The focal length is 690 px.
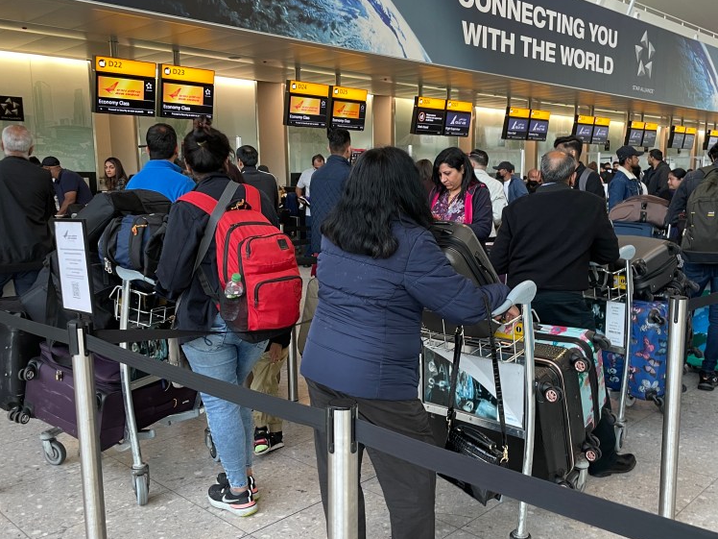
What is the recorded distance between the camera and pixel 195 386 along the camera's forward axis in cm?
198

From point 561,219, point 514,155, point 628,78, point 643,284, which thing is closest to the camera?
point 561,219

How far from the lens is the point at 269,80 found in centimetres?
1280

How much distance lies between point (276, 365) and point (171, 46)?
7.30 m

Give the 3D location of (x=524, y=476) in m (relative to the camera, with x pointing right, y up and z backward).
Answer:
(0.33, -0.41, -1.34)

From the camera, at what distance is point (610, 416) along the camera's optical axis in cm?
318

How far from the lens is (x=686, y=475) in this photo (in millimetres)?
3200

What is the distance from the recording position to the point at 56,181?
763 cm

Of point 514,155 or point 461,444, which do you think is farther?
point 514,155

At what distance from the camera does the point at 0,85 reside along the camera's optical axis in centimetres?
1039

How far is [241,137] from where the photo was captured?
13067mm

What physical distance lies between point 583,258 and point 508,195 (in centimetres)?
594

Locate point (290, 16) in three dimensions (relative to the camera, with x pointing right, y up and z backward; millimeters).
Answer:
(-793, 2937, -8263)

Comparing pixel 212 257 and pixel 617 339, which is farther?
pixel 617 339

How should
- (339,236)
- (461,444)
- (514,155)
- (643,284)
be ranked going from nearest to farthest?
(339,236) < (461,444) < (643,284) < (514,155)

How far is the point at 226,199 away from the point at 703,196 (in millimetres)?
3315

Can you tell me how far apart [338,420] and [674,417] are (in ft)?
5.66

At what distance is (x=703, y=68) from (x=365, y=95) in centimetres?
969

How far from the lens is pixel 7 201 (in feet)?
15.1

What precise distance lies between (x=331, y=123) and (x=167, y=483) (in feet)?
31.2

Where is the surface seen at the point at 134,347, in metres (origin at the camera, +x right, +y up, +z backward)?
(-1.08, -0.38, -3.40)

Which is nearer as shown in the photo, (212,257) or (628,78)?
(212,257)

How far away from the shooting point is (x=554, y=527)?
9.02 feet
